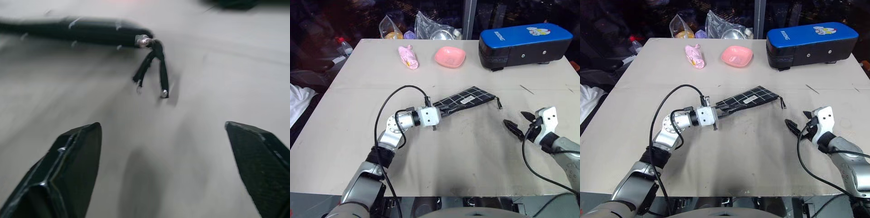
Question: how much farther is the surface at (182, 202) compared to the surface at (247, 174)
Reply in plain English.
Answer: 3.3 cm.

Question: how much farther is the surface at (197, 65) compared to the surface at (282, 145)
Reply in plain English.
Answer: 13.2 cm.

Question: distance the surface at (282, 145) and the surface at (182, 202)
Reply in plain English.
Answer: It's about 6.9 cm.

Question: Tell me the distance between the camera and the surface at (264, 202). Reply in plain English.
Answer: 6.7 cm from the camera.

